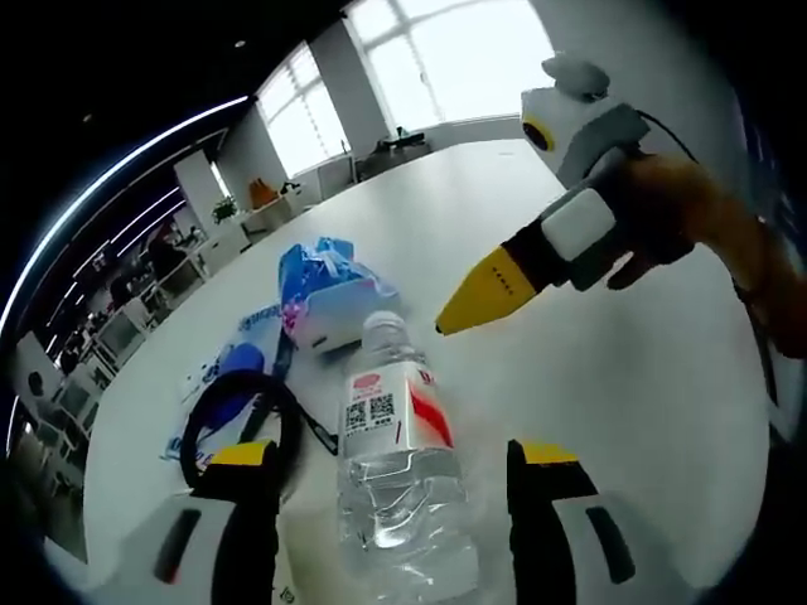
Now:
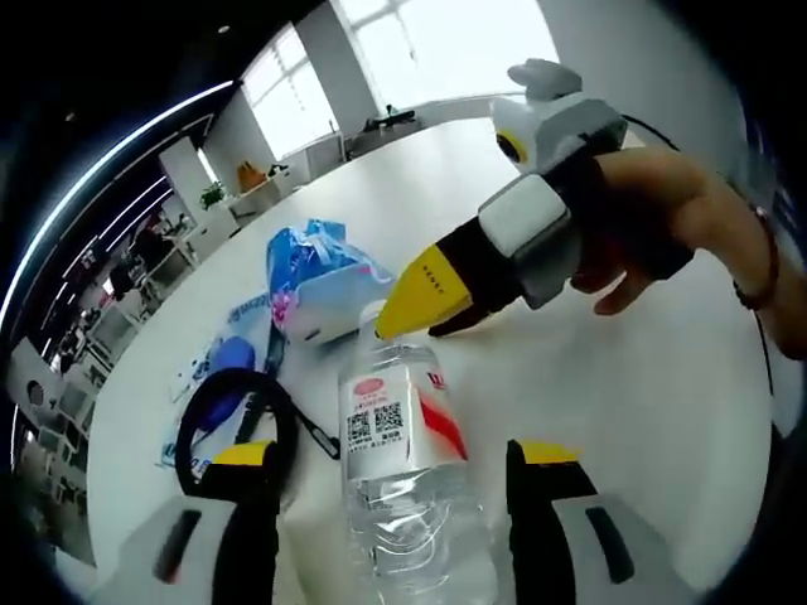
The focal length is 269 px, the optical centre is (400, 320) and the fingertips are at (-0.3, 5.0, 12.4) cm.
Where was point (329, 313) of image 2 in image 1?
[336, 322]
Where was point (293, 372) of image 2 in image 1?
[300, 375]
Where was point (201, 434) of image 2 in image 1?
[207, 431]
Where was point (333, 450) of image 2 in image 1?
[332, 445]
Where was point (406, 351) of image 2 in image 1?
[403, 351]
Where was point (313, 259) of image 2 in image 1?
[322, 272]
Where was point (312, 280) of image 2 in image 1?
[321, 291]
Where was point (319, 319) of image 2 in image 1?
[326, 327]
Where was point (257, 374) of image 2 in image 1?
[266, 377]
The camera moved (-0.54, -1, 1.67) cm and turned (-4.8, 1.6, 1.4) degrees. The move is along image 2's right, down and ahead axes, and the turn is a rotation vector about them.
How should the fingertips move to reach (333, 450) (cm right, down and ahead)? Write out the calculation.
Same point in image 1: (332, 445)
Lens distortion: large, but it mostly cancels out here
Without the rotation = (332, 445) rotated by (4.8, -1.6, -1.4) degrees = (329, 421)
Disparity in y = 421 − 450 = -29 px
Pixels from centre = 421 − 320 = 101 px
Depth = (focal length × move down − pixels from centre × move ahead) / disparity = (269 × (-1) − 101 × 1.67) / (-29) = (-269 − 168.67) / (-29) = -437.67 / (-29) = 15.1 cm
Right of the camera ≈ -4.2 cm
Down from the camera ≈ 8.2 cm
From the fingertips = (right, down, depth) − fingertips = (-4.2, 8.2, 15.1) − (-0.3, 5.0, 12.4) = (-3.9, 3.2, 2.7) cm
Between the fingers? no
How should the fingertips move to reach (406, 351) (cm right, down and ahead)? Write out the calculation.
Same point in image 1: (403, 351)
Lens distortion: small
Without the rotation = (403, 351) rotated by (4.8, -1.6, -1.4) degrees = (396, 328)
Disparity in y = 328 − 351 = -23 px
Pixels from centre = 328 − 320 = 8 px
Depth = (focal length × move down − pixels from centre × move ahead) / disparity = (269 × (-1) − 8 × 1.67) / (-23) = (-269 − 13.36) / (-23) = -282.36 / (-23) = 12.3 cm
Right of the camera = (x − centre x) × depth / focal length = (406 − 400) × 12.3 / 269 = 0.3 cm
Down from the camera = (y − centre y) × depth / focal length = (351 − 320) × 12.3 / 269 = 1.4 cm
From the fingertips = (right, down, depth) − fingertips = (0.3, 1.4, 12.3) − (-0.3, 5.0, 12.4) = (0.6, -3.6, -0.1) cm
Between the fingers? no
